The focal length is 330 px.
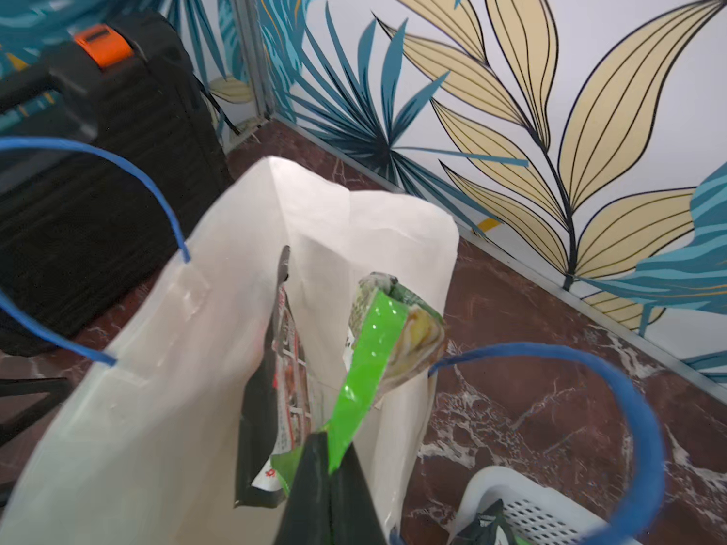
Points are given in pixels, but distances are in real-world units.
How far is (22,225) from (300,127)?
50.7 centimetres

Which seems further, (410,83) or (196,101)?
(410,83)

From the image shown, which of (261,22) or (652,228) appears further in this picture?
(261,22)

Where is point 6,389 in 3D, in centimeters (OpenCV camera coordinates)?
(-27.3, 8.4, 22.4)

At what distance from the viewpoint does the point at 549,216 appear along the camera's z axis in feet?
1.62

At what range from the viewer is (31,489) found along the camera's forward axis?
0.15 m

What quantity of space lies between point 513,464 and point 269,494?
321 millimetres

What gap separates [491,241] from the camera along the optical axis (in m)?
0.59

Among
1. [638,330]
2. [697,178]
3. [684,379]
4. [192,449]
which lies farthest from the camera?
[638,330]

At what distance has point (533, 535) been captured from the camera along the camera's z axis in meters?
0.36

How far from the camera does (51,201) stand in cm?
31.3

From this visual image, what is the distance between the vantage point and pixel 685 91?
32.9cm

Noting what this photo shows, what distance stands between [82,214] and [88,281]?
0.10 metres

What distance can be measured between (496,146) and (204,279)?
41.5 centimetres

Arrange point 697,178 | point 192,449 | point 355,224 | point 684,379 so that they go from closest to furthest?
1. point 355,224
2. point 192,449
3. point 697,178
4. point 684,379

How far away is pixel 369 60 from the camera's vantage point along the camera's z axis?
489mm

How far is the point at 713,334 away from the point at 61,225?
2.659 ft

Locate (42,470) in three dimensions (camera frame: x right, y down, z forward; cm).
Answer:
(-16.6, 9.5, 15.5)

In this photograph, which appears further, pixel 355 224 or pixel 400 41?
pixel 400 41

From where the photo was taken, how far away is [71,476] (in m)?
0.17

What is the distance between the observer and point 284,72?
611 millimetres

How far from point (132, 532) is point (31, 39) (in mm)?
513

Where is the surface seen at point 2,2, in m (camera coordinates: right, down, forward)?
(-0.400, -0.280, 0.313)
